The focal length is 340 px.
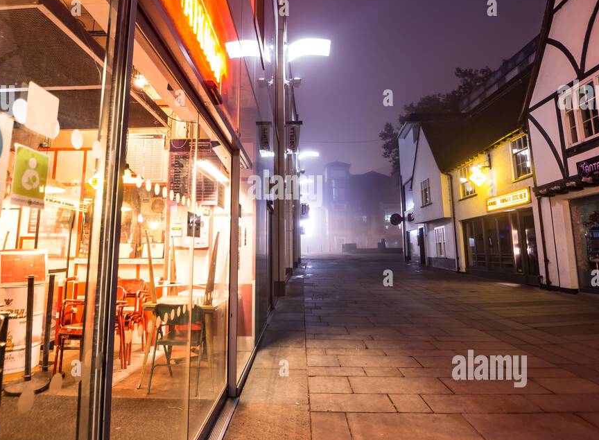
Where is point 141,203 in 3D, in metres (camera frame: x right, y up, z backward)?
(-2.92, 0.30, -6.14)

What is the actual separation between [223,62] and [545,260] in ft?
41.9

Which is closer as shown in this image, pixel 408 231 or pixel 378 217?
pixel 408 231

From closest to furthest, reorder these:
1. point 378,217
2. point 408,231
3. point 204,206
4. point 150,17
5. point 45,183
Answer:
point 45,183, point 150,17, point 204,206, point 408,231, point 378,217

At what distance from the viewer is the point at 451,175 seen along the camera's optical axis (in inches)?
739

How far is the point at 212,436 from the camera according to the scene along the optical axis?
313 centimetres

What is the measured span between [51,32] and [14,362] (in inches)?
140

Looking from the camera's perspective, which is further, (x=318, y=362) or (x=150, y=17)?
(x=318, y=362)

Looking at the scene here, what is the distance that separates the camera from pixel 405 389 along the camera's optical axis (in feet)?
13.7

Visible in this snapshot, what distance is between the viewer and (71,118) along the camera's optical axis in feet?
6.16

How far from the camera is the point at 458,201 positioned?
18.1 m

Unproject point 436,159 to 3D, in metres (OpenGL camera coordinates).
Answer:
(7.61, 3.42, -19.55)

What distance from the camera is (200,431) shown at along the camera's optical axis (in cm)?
299

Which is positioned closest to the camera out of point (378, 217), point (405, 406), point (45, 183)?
point (45, 183)

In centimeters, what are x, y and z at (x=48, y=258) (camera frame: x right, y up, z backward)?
(-293, -45, -385)

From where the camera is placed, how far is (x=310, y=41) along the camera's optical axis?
985 cm

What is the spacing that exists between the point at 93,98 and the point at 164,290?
3.36 meters

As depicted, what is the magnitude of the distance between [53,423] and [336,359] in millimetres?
3591

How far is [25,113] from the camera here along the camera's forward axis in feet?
3.86

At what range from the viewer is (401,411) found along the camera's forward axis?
3.61 m

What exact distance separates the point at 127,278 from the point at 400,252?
38467 mm

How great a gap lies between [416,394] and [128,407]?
322 centimetres

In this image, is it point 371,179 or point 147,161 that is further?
point 371,179
